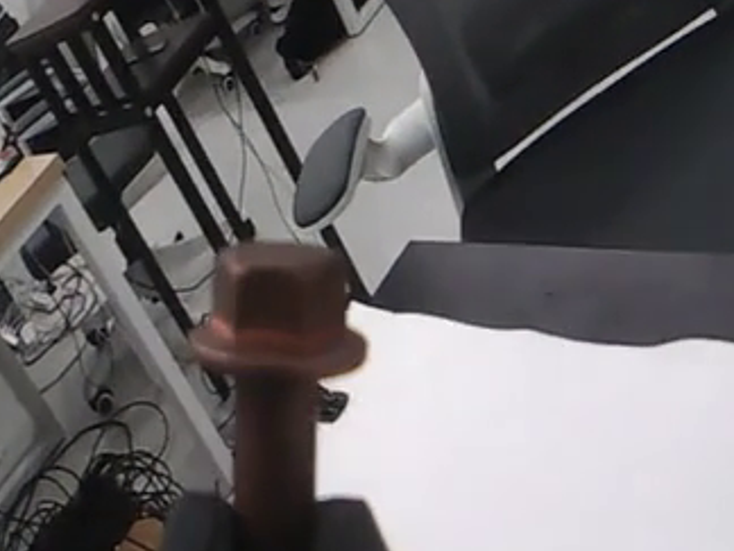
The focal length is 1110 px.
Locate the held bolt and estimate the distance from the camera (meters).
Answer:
(279, 329), 0.108 meters

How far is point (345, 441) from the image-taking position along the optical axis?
24.76 inches

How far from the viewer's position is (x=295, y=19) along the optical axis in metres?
3.599

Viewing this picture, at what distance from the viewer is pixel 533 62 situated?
4.296ft

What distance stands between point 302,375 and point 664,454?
0.425 meters

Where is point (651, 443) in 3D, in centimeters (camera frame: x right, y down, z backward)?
(12.6, 7.5, -51.5)

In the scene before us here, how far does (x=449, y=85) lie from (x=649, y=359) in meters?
0.808

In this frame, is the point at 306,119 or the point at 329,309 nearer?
the point at 329,309

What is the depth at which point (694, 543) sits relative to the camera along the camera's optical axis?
463 mm

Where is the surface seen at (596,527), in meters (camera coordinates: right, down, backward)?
(0.099, 0.108, -0.497)

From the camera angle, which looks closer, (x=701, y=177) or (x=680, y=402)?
(x=680, y=402)

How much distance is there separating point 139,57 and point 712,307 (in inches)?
83.18

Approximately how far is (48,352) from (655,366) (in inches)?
75.84

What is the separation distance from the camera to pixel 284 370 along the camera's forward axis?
0.108m

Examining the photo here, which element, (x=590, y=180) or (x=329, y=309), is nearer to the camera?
(x=329, y=309)

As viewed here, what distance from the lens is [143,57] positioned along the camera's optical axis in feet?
8.210

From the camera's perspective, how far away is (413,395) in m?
0.620

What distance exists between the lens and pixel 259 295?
0.107m
